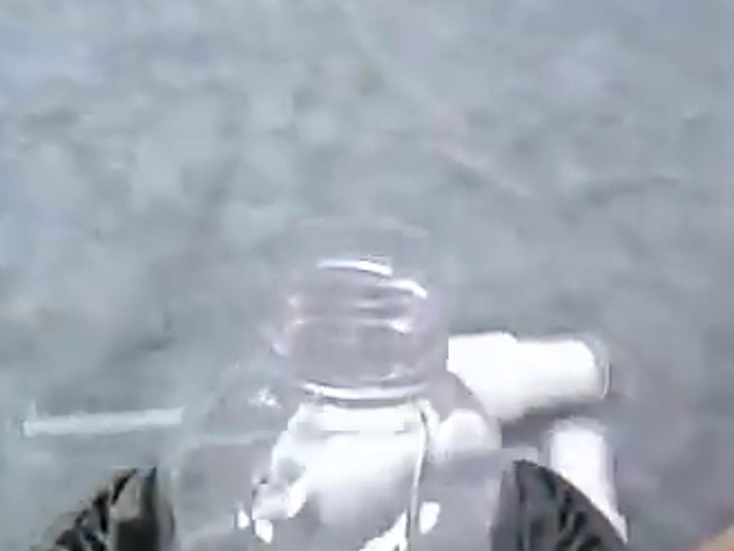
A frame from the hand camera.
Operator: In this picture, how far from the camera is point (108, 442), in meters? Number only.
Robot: 0.246
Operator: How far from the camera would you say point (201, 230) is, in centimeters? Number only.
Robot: 28.0
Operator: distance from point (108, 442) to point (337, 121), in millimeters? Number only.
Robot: 121
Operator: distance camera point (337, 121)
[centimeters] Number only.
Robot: 30.9
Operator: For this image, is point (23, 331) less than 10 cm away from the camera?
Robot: no
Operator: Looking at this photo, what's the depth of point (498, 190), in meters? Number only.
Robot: 0.303
